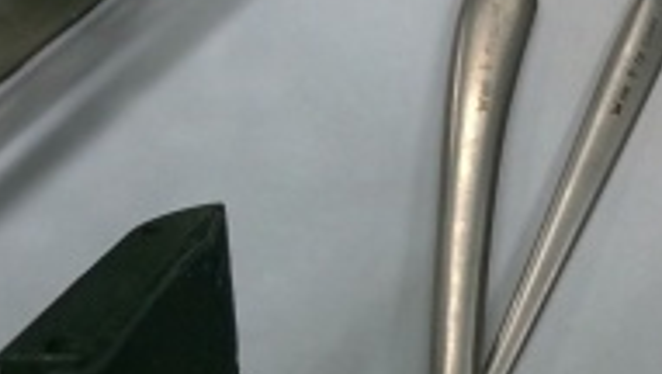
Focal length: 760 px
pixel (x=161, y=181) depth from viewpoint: 6.9 inches
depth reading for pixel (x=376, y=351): 6.5 inches
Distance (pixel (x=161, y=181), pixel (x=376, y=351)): 2.4 inches
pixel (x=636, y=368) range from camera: 6.3 inches
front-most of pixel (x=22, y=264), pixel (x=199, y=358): pixel (x=199, y=358)
